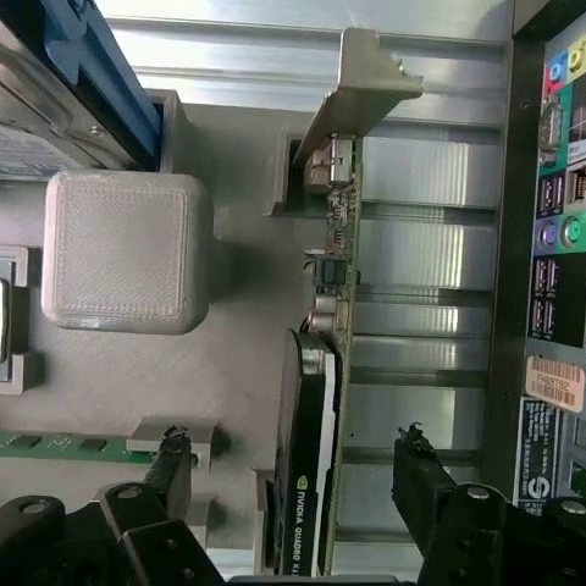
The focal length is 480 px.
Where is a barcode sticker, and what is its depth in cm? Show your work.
Location: (553, 381)
Edges: (550, 403), (560, 363)
Size in the image = √((560 - 550)² + (403 - 363)²) = 41 px
Physical size ≈ 1.8 cm
Distance from the camera = focal length · physical size / size in the image = 480 · 1.8 / 41 = 21.1 cm
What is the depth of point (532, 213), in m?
0.215
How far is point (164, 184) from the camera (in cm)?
8.4
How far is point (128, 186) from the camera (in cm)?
8.3
